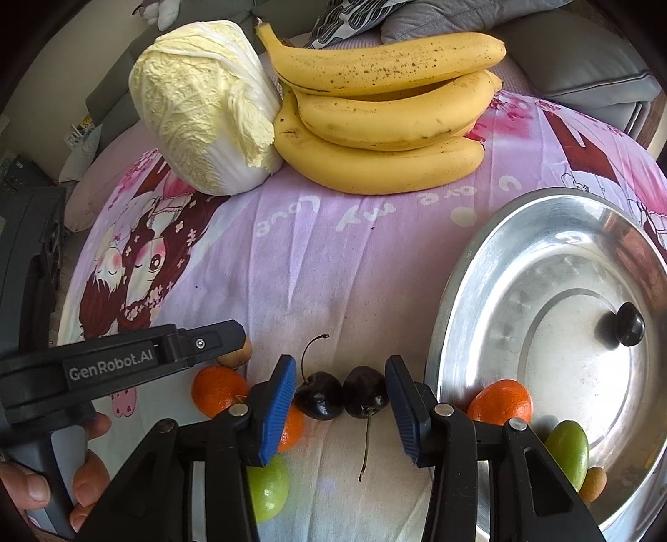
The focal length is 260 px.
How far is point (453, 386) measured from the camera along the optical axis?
0.375 ft

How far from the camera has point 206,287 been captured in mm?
197

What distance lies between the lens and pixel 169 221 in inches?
9.76

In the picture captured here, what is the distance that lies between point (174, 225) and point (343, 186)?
201 millimetres

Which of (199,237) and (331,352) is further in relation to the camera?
(199,237)

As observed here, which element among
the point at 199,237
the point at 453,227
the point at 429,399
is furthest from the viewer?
the point at 199,237

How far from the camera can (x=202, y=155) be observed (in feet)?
0.490

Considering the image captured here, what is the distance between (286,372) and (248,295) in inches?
3.89

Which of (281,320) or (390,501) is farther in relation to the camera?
(281,320)

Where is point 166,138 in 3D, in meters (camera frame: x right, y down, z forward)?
(-0.124, -0.112, 0.127)

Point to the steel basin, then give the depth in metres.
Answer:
[471, 267], 0.116 metres

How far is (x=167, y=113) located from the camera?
0.106 metres

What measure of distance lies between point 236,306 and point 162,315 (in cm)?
9.4

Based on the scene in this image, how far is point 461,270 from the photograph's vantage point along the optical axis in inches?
4.59

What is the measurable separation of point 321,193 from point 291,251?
5.5cm

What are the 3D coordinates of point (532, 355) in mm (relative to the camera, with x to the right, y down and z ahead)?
(118, 37, 119)

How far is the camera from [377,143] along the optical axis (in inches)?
5.80

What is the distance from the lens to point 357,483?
11.9 cm
